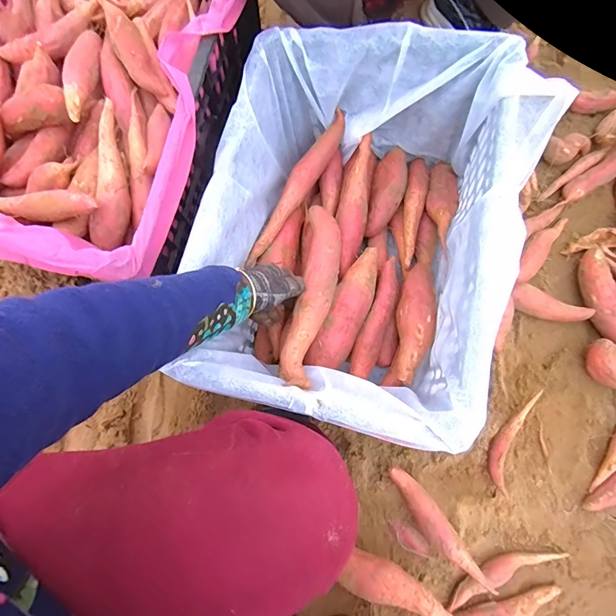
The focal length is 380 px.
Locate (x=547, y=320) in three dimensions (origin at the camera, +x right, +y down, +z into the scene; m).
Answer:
(0.425, 0.022, 0.672)

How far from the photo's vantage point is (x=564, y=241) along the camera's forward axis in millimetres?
703

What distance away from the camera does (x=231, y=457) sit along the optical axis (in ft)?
0.92

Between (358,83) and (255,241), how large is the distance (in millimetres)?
285

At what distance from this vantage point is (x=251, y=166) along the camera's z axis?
53.1cm

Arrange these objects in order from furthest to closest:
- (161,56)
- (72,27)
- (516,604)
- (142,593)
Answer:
(516,604)
(72,27)
(161,56)
(142,593)

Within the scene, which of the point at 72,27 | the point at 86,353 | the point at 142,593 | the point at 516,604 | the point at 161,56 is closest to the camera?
the point at 86,353

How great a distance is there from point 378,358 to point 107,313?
42.4 centimetres

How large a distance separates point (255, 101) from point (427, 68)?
241 mm

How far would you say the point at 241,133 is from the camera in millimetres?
499

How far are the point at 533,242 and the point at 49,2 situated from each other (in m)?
0.82

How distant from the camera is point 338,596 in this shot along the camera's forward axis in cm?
63.0

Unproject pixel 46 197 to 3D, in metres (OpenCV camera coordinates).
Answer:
(-0.307, -0.130, 0.445)

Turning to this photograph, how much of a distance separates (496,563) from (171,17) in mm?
931

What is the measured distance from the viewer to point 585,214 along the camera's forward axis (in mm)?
716

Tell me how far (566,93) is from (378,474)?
1.932ft

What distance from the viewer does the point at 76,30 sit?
1.636 feet

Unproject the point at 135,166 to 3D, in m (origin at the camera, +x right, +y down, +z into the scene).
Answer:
(-0.217, -0.178, 0.477)

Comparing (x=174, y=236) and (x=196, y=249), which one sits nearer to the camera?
(x=196, y=249)

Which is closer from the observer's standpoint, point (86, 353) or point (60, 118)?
point (86, 353)

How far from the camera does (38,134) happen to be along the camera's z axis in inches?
19.19

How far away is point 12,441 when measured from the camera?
185 mm

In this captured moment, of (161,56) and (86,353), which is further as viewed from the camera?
(161,56)
